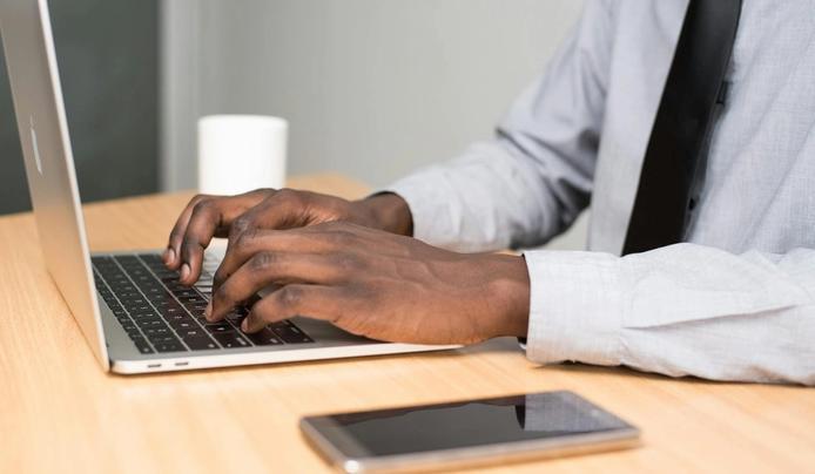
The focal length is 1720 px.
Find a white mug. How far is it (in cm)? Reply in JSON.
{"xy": [241, 153], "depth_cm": 142.6}
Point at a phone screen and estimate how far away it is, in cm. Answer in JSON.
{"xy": [476, 422], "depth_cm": 88.6}
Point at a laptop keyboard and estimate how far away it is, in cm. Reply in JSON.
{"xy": [176, 310], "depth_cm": 104.5}
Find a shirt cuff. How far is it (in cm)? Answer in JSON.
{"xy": [576, 307], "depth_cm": 101.0}
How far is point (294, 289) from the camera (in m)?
0.973
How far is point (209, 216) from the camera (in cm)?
112.9
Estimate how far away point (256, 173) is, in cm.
143.2
